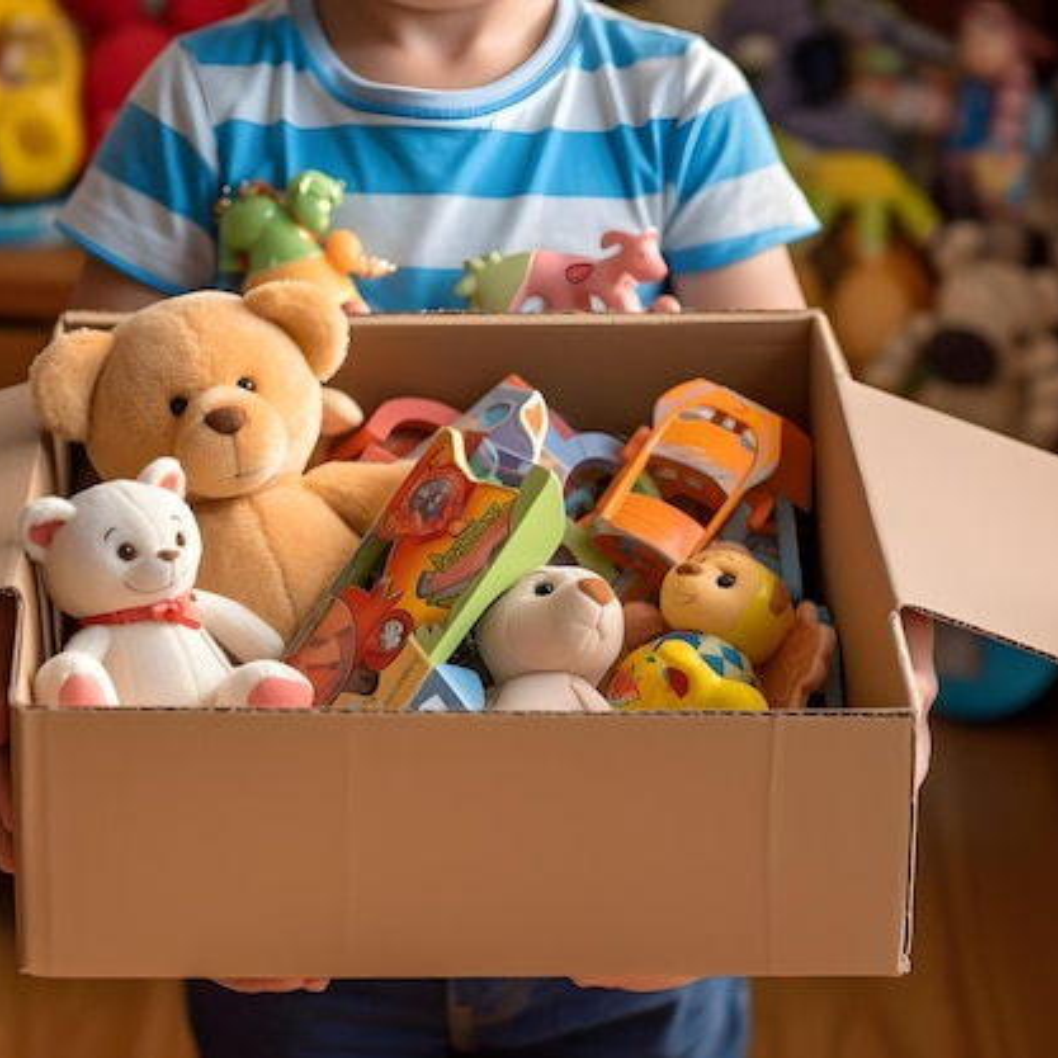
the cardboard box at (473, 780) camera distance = 1.32 m
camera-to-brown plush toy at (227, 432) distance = 1.51 m
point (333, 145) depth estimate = 1.72 m
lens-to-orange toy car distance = 1.57 m
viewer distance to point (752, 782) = 1.32 m
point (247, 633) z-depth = 1.48 m
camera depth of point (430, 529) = 1.49 m
